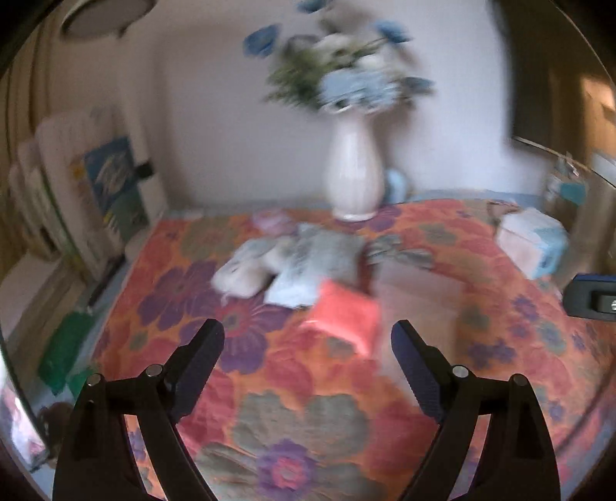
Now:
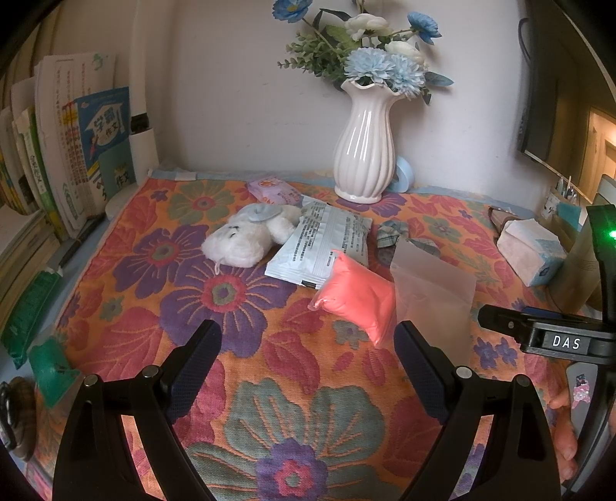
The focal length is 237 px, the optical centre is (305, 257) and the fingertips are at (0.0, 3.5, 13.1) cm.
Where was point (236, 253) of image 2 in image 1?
[239, 286]
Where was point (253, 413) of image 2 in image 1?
[256, 418]
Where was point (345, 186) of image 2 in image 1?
[341, 206]
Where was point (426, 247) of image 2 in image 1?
[416, 259]
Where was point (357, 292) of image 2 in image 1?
[342, 312]
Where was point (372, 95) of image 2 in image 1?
[351, 115]
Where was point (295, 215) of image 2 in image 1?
[290, 245]
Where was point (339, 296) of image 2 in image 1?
[323, 317]
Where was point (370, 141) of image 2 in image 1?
[356, 159]
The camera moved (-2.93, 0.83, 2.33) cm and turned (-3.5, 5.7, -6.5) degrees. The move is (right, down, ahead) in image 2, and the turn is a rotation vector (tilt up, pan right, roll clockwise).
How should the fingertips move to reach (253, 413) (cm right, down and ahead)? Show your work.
In image 1: (256, 418)
Lens distortion: too large to triangulate
Depth by eye ≈ 11.3 cm
Right of the camera ≈ -3.0 cm
Down from the camera ≈ 9.0 cm
From the fingertips = (right, down, depth) − fingertips = (-3.0, 9.0, 11.3) − (0.0, 3.5, 13.1) = (-3.0, 5.5, -1.8) cm
Between the fingers? no
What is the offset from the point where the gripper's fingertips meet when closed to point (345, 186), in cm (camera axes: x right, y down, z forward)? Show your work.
In image 1: (341, 206)
Lens distortion: too large to triangulate
Depth by eye ≈ 31.0 cm
Right of the camera ≈ 5.6 cm
Down from the camera ≈ -9.7 cm
From the fingertips = (right, down, depth) − fingertips = (5.6, -9.7, 31.0) − (0.0, 3.5, 13.1) = (5.6, -13.2, 17.9) cm
Between the fingers? no
